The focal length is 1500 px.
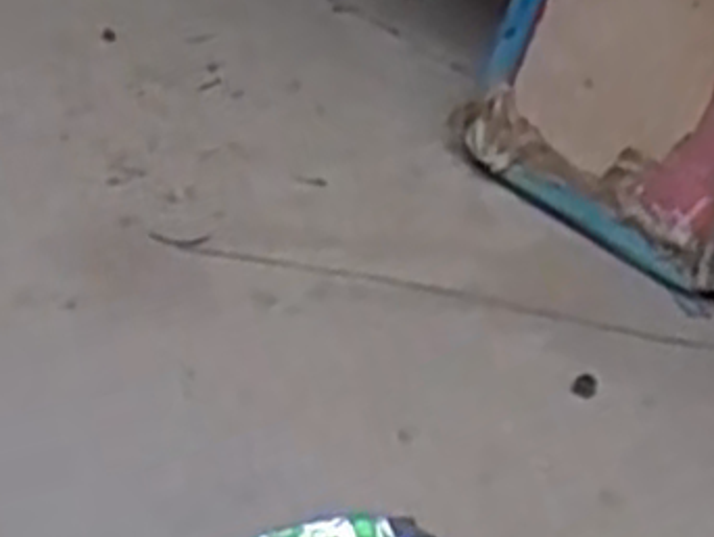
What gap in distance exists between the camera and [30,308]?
3.061ft

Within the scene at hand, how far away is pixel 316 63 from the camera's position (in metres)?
1.289

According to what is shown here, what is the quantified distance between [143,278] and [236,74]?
1.130 feet

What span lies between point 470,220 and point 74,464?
36.5 centimetres

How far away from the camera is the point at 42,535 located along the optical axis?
817 millimetres

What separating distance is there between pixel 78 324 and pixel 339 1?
22.57 inches

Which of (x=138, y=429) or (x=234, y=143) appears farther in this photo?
(x=234, y=143)

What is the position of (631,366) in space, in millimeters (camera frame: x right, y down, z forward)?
(173, 61, 964)

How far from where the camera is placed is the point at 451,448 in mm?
878

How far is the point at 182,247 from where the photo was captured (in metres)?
1.016

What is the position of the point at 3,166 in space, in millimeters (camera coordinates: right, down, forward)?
(-252, -72, 1056)

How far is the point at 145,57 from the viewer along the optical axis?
126.2cm

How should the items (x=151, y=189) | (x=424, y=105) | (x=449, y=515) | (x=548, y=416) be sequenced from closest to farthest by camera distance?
(x=449, y=515) → (x=548, y=416) → (x=151, y=189) → (x=424, y=105)

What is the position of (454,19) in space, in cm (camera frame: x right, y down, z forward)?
(8.9, -22.6, 135.8)

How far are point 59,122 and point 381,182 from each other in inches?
9.60

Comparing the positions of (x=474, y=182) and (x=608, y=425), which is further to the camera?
(x=474, y=182)

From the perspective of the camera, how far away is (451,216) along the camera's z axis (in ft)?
3.557

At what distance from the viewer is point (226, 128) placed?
3.875 feet

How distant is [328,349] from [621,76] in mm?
306

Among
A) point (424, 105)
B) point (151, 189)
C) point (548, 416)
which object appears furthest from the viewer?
point (424, 105)

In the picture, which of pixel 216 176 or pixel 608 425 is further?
pixel 216 176

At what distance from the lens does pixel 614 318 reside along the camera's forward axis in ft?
3.274

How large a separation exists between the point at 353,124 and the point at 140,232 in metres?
0.230
